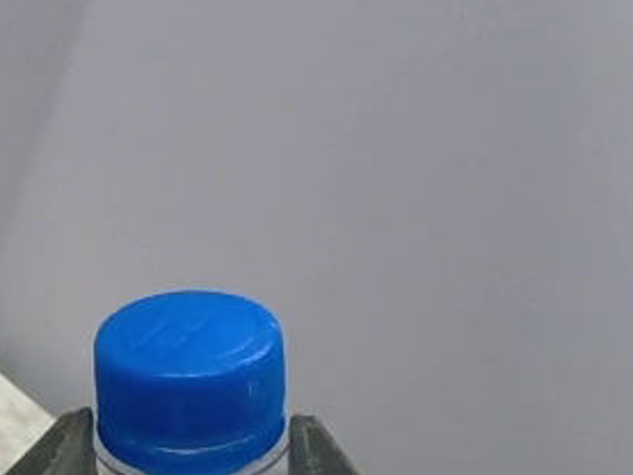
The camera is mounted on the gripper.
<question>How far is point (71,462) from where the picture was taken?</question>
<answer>About 116 millimeters</answer>
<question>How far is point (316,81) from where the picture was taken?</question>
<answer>About 759 millimeters</answer>
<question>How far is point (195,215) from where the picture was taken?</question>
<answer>About 828 millimeters</answer>
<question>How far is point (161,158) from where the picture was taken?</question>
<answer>About 837 millimeters</answer>
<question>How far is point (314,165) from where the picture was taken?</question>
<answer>About 769 millimeters</answer>
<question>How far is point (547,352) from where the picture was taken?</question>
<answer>About 703 millimeters</answer>
